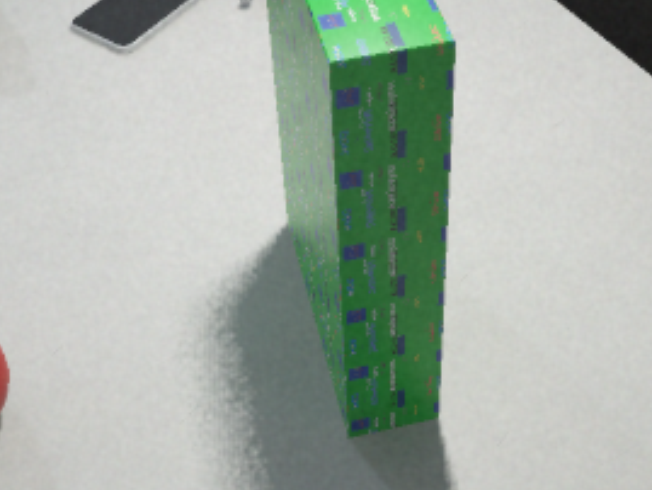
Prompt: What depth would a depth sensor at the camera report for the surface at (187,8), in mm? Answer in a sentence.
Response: Relative to the camera, the surface at (187,8) sits at a depth of 991mm.

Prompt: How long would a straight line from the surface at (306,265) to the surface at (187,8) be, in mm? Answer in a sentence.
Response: The distance from the surface at (306,265) to the surface at (187,8) is 348mm.

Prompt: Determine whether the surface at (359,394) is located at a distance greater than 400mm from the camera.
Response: yes

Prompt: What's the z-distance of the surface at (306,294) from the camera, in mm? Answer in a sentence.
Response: The surface at (306,294) appears at a camera distance of 772mm.

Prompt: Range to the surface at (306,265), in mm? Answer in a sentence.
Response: The surface at (306,265) appears at a camera distance of 743mm.

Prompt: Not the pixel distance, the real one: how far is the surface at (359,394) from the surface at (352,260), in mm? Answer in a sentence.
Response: The distance separating the surface at (359,394) and the surface at (352,260) is roughly 115mm.

